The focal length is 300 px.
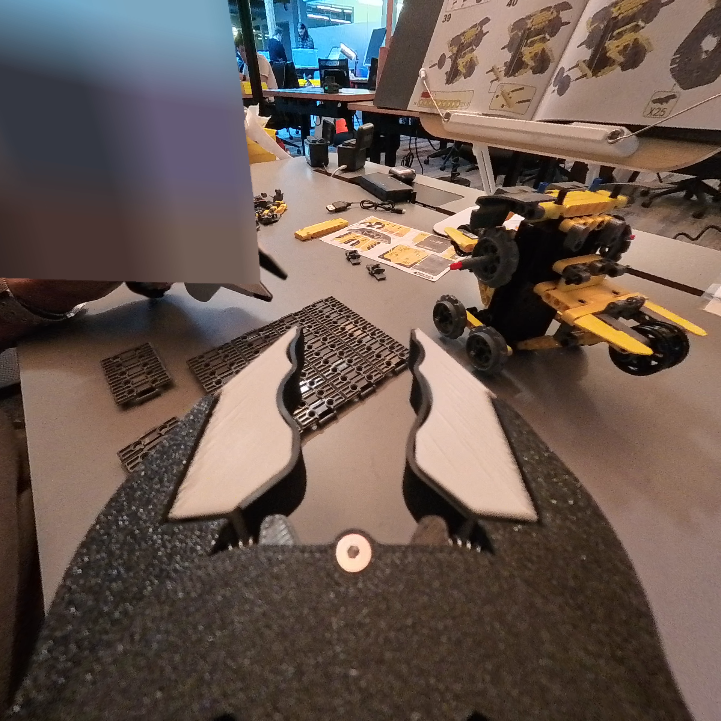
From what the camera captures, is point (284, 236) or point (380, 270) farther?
point (284, 236)

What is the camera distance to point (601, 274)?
211mm

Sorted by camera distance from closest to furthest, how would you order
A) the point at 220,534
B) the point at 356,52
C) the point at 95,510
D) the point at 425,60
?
the point at 220,534
the point at 95,510
the point at 425,60
the point at 356,52

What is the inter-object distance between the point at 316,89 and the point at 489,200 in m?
3.24

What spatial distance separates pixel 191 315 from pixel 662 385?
0.42 metres

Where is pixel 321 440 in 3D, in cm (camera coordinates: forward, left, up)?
(20.5, 2.6, -5.4)

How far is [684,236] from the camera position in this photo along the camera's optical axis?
2291mm

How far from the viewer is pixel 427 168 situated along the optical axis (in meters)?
3.73

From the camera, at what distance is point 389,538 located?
16.3 centimetres

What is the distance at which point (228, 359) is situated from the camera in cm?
25.2

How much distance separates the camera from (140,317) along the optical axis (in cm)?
30.5

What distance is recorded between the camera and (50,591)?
0.474ft

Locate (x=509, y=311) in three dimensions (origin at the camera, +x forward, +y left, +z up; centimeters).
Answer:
(24.4, -12.0, 3.9)

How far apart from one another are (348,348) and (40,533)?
217 millimetres

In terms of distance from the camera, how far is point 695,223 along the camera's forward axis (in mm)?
2480

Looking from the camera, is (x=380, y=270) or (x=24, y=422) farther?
(x=380, y=270)

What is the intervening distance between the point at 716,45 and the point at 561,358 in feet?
0.84

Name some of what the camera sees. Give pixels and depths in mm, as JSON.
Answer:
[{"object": "holder", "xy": [541, 135], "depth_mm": 310}]
